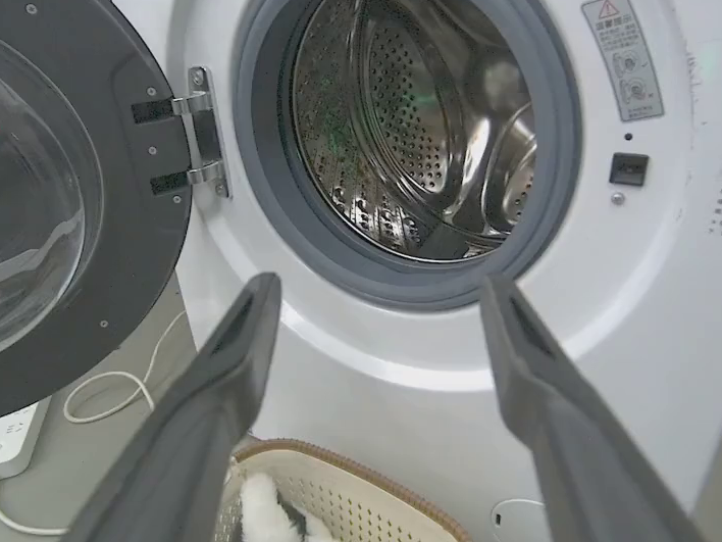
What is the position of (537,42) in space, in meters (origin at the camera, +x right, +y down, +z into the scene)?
(0.119, -0.154, 0.330)

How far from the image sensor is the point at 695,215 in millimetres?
309

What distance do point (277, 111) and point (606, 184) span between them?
340 millimetres

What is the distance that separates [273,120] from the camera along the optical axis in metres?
0.534

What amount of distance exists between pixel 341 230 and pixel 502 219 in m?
0.323

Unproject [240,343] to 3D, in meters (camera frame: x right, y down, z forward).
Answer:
(-0.022, 0.013, 0.091)

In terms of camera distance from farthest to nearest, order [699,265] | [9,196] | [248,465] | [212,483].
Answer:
[248,465] → [9,196] → [699,265] → [212,483]

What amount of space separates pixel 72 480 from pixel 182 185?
507 millimetres

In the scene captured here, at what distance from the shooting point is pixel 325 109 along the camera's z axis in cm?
61.4

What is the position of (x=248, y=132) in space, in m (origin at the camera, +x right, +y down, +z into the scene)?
(-0.115, -0.142, 0.510)

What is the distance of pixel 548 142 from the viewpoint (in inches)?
13.91

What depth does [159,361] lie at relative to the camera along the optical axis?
0.977 metres

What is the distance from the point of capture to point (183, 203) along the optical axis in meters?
0.532

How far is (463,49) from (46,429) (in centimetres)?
89.5

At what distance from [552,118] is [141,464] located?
34.7 cm

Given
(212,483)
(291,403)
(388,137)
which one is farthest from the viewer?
(388,137)

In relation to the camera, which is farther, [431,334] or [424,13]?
[424,13]

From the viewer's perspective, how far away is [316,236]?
550 millimetres

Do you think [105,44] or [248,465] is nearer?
[105,44]

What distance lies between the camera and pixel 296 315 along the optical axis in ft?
1.923

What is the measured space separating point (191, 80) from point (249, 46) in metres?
0.091

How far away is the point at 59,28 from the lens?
0.411m

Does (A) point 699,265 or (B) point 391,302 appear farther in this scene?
(B) point 391,302
